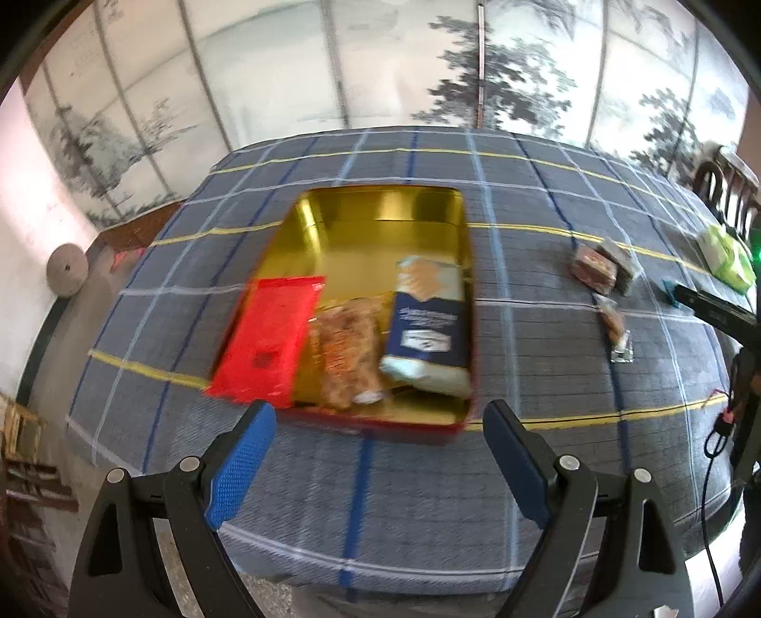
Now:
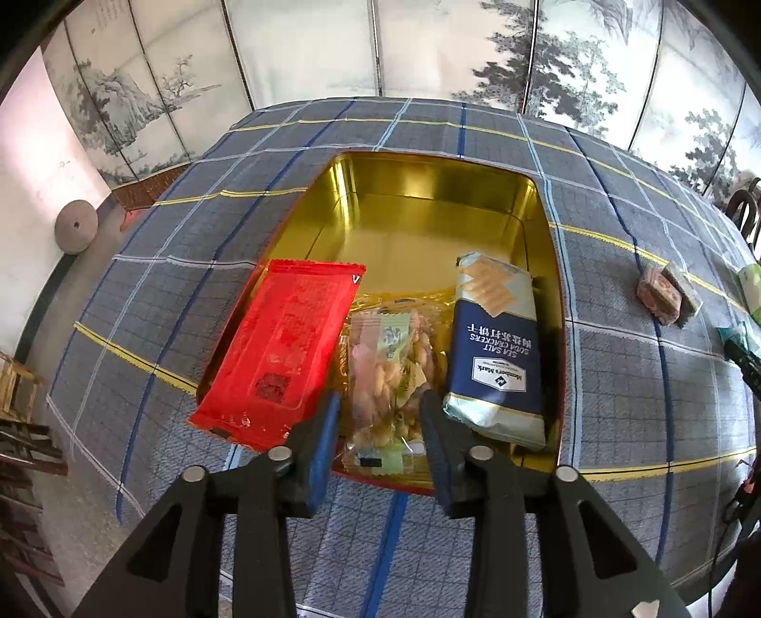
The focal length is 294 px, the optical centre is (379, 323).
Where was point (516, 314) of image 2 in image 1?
[444, 298]
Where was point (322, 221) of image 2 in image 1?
[296, 247]
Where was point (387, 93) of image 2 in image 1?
[352, 122]
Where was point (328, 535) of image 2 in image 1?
[313, 484]
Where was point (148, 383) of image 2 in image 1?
[164, 389]
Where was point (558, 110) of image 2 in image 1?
[513, 116]
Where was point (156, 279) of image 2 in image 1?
[163, 306]
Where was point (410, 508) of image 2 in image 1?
[375, 455]
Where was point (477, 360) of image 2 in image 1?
[406, 332]
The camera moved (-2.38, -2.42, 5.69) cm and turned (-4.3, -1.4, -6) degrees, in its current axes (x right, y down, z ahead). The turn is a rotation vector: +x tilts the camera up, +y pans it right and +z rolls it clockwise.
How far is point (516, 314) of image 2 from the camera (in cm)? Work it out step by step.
Same point in image 1: (444, 298)
Lens distortion: too large to triangulate
Depth by eye ~ 15.7 cm
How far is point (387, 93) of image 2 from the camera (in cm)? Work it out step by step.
Same point in image 1: (352, 122)
Lens distortion: too large to triangulate
Depth by eye ~ 79.4 cm
